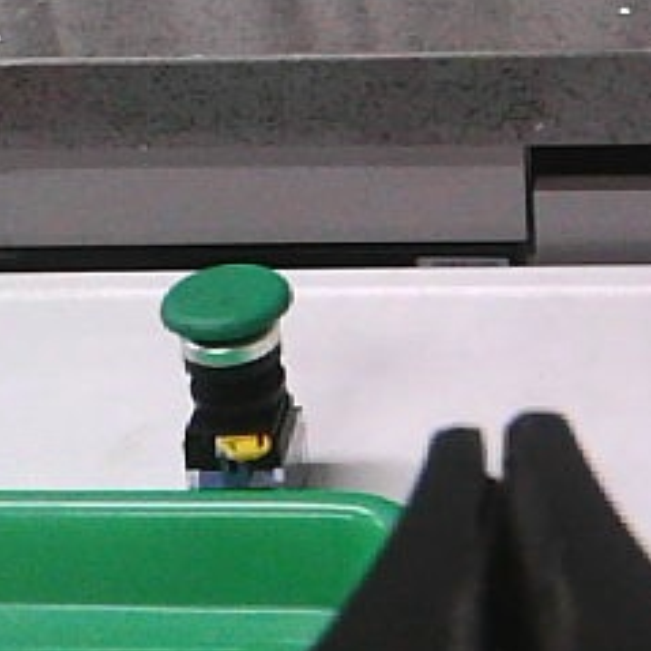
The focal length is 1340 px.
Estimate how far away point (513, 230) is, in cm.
56.9
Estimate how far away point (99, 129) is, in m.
0.544
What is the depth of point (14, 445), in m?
0.466
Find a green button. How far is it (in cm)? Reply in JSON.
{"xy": [227, 303], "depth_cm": 39.4}
